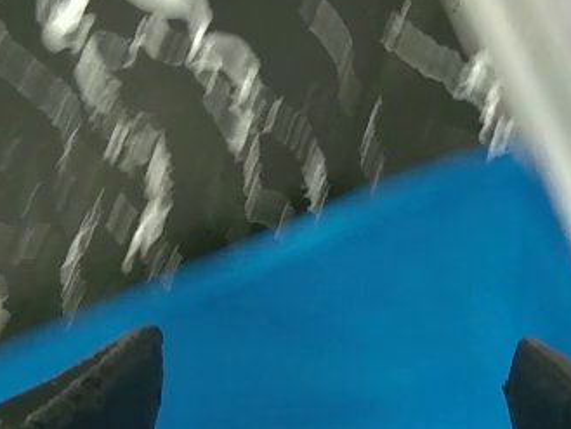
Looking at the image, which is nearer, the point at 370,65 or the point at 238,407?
the point at 238,407

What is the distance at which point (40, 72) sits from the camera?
0.30 m

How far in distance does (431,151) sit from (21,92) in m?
0.18

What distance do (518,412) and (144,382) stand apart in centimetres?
7.8

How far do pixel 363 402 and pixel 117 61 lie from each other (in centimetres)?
17.9

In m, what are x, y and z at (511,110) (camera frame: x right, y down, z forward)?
(0.100, -0.046, 0.298)

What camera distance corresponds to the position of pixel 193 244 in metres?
0.29

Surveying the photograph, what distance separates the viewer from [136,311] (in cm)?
28.7

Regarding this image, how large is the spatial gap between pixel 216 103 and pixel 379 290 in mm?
107

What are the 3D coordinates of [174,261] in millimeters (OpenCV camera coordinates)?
(-46, 20, 290)

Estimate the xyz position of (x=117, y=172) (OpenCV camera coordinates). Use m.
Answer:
(-0.071, -0.017, 0.296)

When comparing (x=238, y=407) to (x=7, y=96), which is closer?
(x=238, y=407)

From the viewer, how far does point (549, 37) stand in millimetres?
319

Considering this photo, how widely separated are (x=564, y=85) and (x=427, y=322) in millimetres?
131

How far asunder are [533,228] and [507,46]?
85 mm

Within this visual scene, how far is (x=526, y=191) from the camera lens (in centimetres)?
29.1

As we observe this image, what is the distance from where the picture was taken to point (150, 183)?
29.5cm

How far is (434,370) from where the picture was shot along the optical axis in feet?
0.92

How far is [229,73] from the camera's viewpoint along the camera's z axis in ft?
0.99

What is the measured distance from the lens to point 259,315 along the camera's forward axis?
0.29 m
